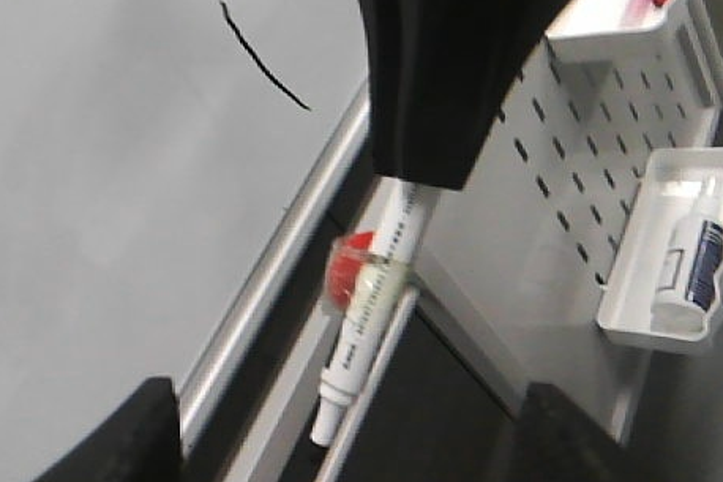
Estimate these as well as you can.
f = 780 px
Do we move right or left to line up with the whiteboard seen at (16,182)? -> left
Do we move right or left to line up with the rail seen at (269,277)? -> left
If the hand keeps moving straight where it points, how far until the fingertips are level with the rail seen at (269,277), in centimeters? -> 22.0
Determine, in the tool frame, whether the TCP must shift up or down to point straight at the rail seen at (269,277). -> down
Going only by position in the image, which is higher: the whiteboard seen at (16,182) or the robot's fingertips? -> the whiteboard seen at (16,182)
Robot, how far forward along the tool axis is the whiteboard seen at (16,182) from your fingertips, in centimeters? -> 16.1
